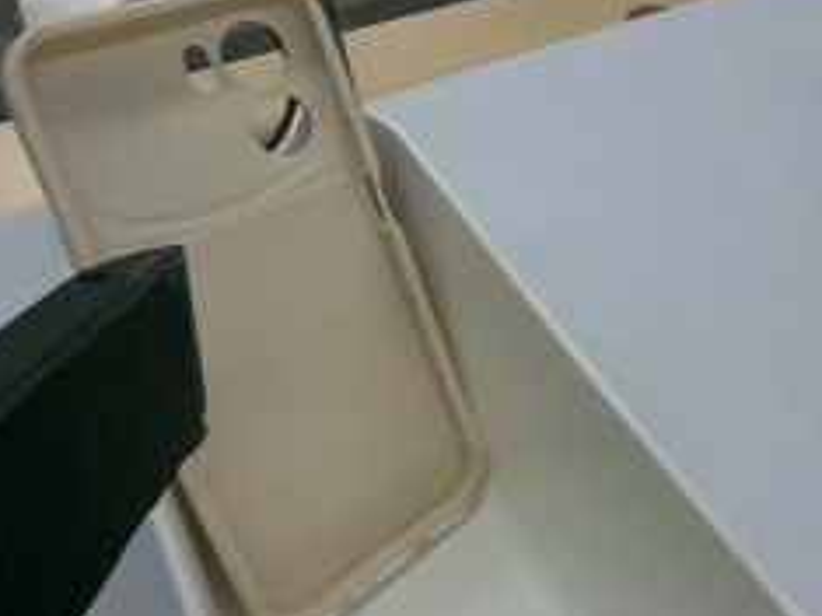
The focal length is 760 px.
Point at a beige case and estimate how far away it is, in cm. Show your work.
Location: (197, 141)
Endpoints: (141, 0), (383, 574)
Size in pixels = sqrt((383 - 141)^2 + (574 - 0)^2) = 623 px
Actual size: about 17.2 cm
Distance = focal length * actual size / size in pixels = 760 * 17.2 / 623 = 21.0 cm
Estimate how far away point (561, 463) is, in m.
0.199
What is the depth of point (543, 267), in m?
0.328
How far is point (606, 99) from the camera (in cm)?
42.6
